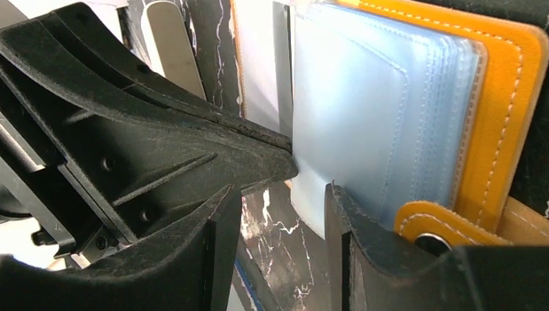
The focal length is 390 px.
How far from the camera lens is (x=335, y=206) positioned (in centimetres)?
11.6

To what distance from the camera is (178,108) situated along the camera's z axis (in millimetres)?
168

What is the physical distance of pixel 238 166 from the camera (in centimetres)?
16.7

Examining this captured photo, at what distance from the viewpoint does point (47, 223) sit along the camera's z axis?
16.6 centimetres

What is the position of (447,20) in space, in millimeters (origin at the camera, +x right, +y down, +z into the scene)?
(42, -32, 89)

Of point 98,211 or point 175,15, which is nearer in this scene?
point 98,211

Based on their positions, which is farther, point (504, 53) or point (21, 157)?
point (21, 157)

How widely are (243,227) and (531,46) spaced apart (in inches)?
10.91

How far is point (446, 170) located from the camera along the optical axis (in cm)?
9.7

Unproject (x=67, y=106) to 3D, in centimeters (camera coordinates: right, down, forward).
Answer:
(-8.2, -2.0, 15.7)

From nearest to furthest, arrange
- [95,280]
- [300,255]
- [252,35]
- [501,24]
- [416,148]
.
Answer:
[95,280], [501,24], [416,148], [252,35], [300,255]

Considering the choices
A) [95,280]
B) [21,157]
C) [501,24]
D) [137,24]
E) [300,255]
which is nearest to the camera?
[95,280]

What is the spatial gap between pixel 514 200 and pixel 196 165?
0.394 ft

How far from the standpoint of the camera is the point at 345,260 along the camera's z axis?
9.2 centimetres

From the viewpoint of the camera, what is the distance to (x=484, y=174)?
0.089 metres

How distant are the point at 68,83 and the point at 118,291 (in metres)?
0.120

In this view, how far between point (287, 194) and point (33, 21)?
0.467 ft

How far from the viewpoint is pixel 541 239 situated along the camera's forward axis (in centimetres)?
8.5

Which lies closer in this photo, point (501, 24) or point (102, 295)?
point (102, 295)

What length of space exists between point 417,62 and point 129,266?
0.079 meters

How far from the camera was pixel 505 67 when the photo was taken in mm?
78

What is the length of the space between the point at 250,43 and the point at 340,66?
77 millimetres

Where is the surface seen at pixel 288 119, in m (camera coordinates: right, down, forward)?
(0.007, -0.016, 0.173)
